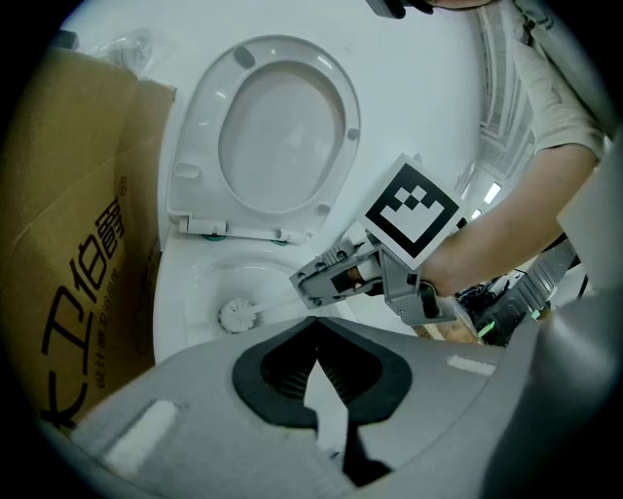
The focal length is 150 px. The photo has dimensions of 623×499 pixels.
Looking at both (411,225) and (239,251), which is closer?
(411,225)

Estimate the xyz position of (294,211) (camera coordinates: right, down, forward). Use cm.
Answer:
(-4.4, -8.2, 33.8)

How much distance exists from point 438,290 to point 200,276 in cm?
36.4

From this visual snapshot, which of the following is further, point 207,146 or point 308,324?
point 207,146

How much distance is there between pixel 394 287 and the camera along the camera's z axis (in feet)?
0.375

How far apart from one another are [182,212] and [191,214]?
1.6 centimetres

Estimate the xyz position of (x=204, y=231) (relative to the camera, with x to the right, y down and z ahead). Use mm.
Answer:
(-207, -29, 244)

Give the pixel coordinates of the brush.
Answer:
(235, 313)

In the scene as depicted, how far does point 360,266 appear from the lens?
13.5 cm

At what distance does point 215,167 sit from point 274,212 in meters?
0.144

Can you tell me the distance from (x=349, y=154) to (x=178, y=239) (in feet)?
1.375

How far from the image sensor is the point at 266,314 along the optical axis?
1.287ft

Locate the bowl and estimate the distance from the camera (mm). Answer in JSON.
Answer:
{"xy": [181, 292], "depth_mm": 177}

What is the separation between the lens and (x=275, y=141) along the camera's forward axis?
0.238 metres

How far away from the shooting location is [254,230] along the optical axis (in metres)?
0.327

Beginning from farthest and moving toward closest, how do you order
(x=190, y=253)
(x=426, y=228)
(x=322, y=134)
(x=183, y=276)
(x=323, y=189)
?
1. (x=323, y=189)
2. (x=322, y=134)
3. (x=190, y=253)
4. (x=183, y=276)
5. (x=426, y=228)

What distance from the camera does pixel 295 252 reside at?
397mm

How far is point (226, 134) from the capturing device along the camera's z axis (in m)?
0.182

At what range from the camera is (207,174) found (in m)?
0.195
